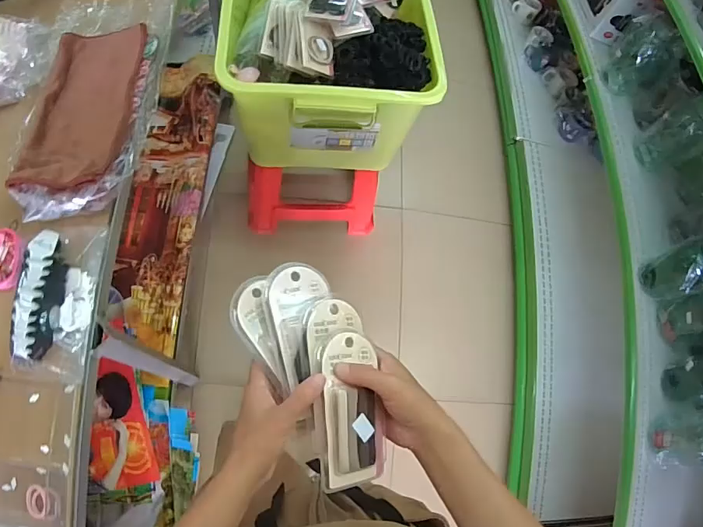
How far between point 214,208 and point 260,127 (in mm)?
587

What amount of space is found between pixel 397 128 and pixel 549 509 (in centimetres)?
106.3

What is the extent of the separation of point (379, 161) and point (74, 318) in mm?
675

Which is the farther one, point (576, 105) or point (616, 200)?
point (576, 105)

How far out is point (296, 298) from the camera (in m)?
0.436

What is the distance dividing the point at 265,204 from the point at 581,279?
3.213 feet

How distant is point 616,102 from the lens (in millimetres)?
1124

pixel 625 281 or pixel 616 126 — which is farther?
pixel 616 126

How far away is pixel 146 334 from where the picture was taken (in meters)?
1.099

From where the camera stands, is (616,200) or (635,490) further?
(616,200)

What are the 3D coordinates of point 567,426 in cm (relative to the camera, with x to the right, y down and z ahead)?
(63.3, 43.4, 121.2)

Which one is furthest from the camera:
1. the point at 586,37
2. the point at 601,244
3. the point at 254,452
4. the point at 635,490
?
the point at 601,244

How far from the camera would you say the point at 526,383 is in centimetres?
129.1

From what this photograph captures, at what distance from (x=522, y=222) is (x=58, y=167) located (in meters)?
1.286

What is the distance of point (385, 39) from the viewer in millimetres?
763

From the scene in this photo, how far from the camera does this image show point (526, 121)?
152.7 cm

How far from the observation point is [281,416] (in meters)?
0.392

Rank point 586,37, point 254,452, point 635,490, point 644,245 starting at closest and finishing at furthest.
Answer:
point 254,452, point 635,490, point 644,245, point 586,37

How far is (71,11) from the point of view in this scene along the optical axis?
0.693 meters

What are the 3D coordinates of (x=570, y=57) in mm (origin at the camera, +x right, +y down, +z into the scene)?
(814, -779, 1514)

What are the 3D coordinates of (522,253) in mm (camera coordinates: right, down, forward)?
(536, -44, 1437)

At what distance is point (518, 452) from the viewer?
4.048 ft

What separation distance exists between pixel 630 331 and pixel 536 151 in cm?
75.0
